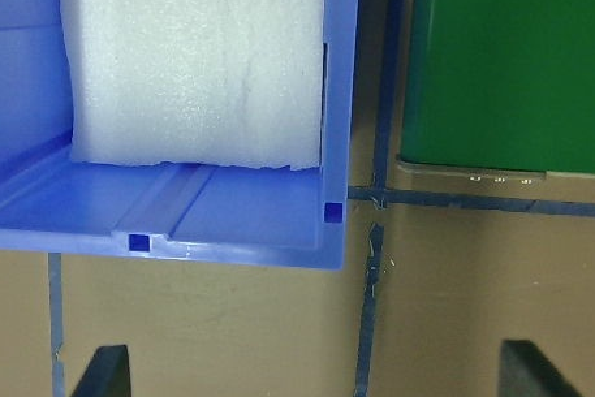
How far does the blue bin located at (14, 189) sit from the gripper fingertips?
approx 24.6 centimeters
